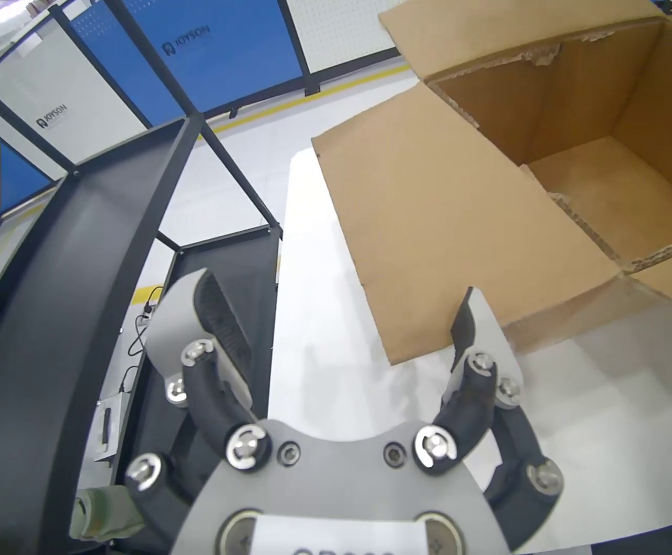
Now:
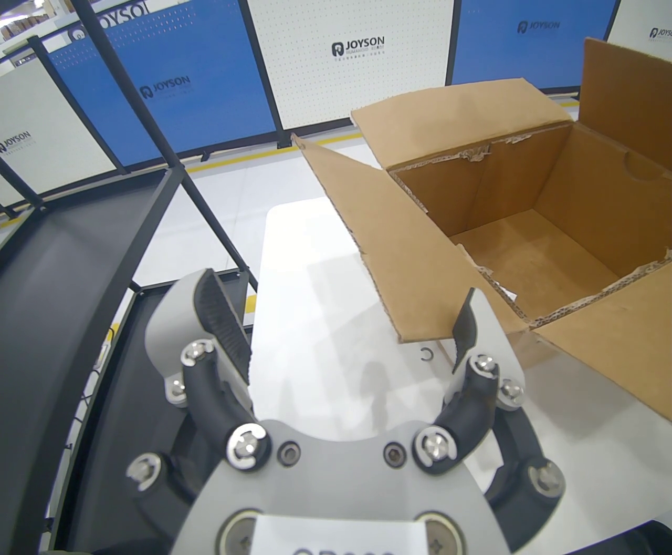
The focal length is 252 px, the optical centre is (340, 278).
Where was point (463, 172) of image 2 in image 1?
[527, 79]
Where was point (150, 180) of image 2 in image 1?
[170, 133]
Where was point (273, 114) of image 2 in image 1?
[298, 57]
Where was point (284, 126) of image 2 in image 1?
[311, 69]
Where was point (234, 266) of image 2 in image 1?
[264, 222]
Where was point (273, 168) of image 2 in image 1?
[302, 118]
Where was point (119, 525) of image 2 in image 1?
hidden
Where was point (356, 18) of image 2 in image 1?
out of view
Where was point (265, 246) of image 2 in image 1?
[289, 195]
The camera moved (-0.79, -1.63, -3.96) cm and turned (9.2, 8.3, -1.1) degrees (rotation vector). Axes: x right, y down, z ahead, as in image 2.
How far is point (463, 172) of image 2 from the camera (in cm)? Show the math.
Same point in image 1: (527, 79)
Lens distortion: too large to triangulate
Depth ≈ 34.3 cm
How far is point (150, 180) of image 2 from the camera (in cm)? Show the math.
Same point in image 1: (170, 133)
Lens distortion: too large to triangulate
Depth ≈ 51.4 cm
